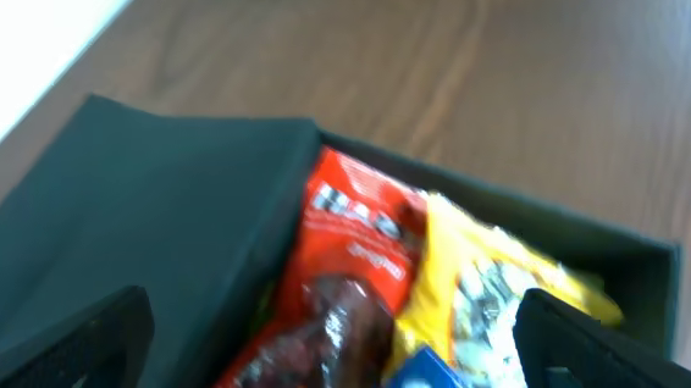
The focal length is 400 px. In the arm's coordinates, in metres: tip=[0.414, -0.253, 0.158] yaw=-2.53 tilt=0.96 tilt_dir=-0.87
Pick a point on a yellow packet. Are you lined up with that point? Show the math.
Yellow packet: at (480, 267)
Where the gripper would land, going straight down: (355, 345)
Offset right in the picture ≈ 0.062 m
Offset up in the picture ≈ 0.034 m
Picture right, in the arm's axes = (cos(yaw), sin(yaw)) = (cos(-2.53), sin(-2.53)) = (-0.819, -0.574)
Picture up, in the arm's axes = (-sin(yaw), cos(yaw)) = (0.574, -0.819)
Move = offset right · picture right + offset up · picture up = 0.062 · (-0.819, -0.574) + 0.034 · (0.574, -0.819) = (-0.031, -0.063) m
Goal = tip + move = (0.414, -0.253) + (-0.031, -0.063) = (0.383, -0.316) m
Distance to move = √((-0.031)² + (-0.063)²) = 0.070 m
Lined up (within 0.02 m)? 0.070 ≥ 0.02, so no
